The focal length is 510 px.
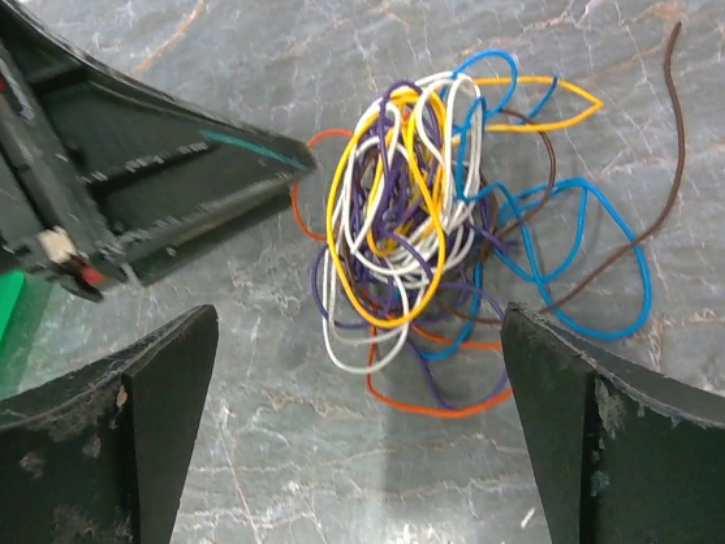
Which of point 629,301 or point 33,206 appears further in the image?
point 629,301

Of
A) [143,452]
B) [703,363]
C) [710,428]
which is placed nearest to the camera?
[710,428]

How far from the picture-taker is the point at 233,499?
0.733 feet

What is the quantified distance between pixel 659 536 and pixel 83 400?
92mm

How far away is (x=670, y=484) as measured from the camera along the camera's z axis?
0.231 feet

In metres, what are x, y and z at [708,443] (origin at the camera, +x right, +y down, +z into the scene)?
(0.043, 0.021, 0.063)

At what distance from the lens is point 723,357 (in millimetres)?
169

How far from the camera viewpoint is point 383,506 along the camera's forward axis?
0.648 ft

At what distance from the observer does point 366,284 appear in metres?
0.201

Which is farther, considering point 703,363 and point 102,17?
point 102,17

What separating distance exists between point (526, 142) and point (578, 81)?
0.036 m

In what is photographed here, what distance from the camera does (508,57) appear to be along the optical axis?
0.772 ft

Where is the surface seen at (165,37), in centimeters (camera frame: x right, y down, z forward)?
(-14.1, -16.9, 35.9)

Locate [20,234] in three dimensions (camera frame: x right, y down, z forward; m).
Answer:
(-0.100, -0.011, 0.147)

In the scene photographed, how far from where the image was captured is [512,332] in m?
0.143

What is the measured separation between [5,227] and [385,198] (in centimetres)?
11.6

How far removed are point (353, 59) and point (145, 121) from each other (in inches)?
5.70

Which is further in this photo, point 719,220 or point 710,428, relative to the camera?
point 719,220

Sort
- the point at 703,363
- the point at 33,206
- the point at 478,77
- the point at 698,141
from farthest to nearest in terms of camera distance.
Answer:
the point at 478,77, the point at 698,141, the point at 703,363, the point at 33,206

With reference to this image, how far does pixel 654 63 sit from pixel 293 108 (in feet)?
0.587

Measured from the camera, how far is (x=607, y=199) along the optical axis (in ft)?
0.658

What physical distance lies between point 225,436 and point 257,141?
13.5 centimetres

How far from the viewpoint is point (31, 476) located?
6.8cm
